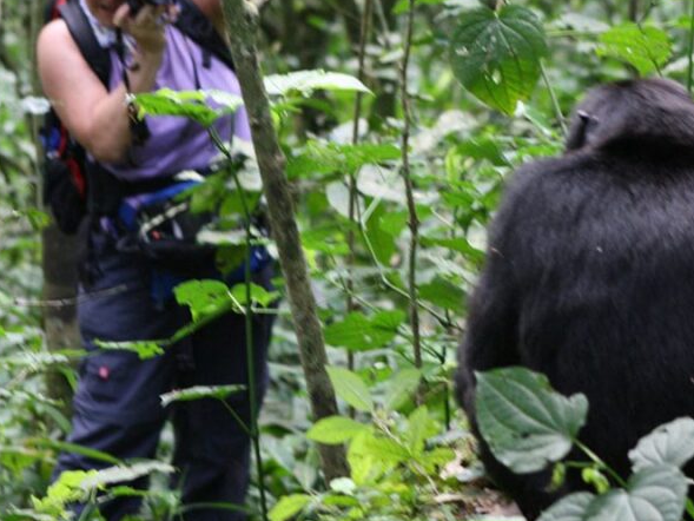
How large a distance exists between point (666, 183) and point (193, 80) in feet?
12.9

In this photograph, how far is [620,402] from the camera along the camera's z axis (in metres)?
5.35

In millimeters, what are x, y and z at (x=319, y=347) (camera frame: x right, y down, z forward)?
(-56, 179, 5633)

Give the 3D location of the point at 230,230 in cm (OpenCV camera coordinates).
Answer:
(-35, -9, 815)

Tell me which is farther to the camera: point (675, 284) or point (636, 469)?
point (675, 284)

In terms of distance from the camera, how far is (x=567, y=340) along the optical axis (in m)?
5.49

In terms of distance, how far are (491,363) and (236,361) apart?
366 cm

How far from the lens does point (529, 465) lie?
3.94 meters

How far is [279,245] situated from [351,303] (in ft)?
10.0

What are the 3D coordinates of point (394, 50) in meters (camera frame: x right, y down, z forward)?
(0.20, -0.90, 11.63)

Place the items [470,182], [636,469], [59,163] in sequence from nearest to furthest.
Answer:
[636,469] < [470,182] < [59,163]

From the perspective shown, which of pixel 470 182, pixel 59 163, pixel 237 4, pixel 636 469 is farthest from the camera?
pixel 59 163

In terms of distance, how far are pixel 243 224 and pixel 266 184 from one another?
2843mm

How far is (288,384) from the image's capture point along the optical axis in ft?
36.7

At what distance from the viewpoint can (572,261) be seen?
5.50 m

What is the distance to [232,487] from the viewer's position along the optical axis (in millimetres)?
9814

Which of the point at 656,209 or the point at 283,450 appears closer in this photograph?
the point at 656,209

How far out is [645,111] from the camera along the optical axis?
5918mm

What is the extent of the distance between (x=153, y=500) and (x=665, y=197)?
188 inches

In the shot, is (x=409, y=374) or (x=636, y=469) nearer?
(x=636, y=469)

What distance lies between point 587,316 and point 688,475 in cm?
38

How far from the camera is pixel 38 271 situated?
13.9 metres

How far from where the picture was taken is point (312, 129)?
14.4m
